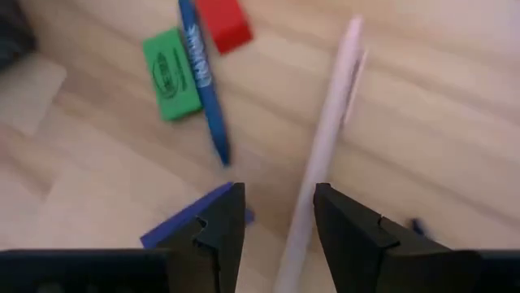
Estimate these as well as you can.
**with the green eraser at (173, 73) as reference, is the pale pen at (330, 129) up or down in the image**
down

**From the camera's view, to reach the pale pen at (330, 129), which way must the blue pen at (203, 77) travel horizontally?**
right

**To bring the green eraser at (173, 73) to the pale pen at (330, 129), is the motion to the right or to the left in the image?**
right

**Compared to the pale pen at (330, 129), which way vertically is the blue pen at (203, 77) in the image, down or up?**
up

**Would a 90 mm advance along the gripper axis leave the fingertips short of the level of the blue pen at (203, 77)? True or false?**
false

